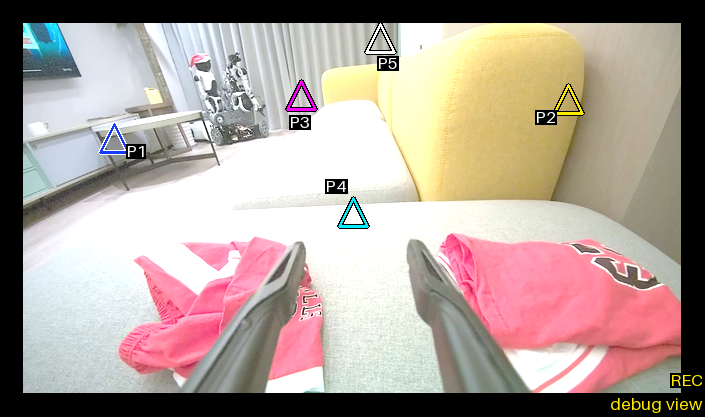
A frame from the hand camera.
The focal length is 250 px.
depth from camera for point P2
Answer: 0.50m.
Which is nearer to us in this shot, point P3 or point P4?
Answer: Point P4.
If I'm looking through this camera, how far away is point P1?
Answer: 2.15m.
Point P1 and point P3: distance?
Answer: 2.26m.
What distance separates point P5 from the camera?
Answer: 3.22m.
